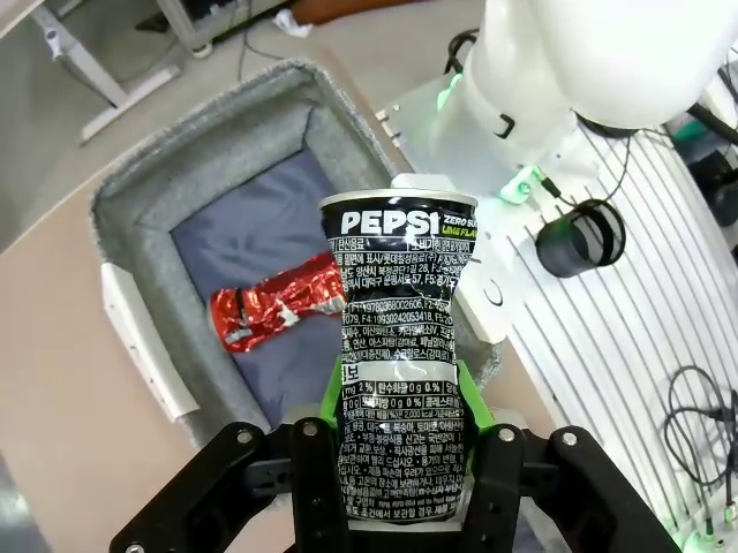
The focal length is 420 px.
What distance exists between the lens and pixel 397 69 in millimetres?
1378

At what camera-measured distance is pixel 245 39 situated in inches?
55.11

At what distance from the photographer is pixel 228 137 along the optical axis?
0.34 m

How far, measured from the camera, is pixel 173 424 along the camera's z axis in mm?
357

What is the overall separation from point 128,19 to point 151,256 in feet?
5.99

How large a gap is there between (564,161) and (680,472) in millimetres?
526

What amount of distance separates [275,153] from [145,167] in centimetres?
12.1

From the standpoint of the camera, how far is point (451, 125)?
46.0cm

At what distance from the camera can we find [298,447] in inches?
4.02

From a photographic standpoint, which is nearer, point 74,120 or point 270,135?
point 270,135

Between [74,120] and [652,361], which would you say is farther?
[74,120]

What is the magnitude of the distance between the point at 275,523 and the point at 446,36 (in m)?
1.62

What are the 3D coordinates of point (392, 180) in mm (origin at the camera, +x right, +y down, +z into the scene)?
(17, -72, 288)

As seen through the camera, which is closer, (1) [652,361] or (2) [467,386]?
(2) [467,386]

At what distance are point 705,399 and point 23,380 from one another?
3.136 ft

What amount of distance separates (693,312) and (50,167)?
2.05 metres

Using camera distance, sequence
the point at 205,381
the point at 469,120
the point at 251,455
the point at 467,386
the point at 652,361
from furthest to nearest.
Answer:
the point at 652,361 > the point at 469,120 > the point at 205,381 > the point at 467,386 > the point at 251,455

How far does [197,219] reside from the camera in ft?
1.23

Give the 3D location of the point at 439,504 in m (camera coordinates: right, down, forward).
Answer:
(0.021, 0.066, 0.112)

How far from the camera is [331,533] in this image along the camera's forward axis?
0.244 ft

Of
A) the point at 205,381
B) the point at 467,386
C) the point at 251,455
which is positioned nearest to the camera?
the point at 251,455

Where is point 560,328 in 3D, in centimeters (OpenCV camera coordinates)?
(25.7, 6.2, 51.8)

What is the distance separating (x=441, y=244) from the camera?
0.13 m
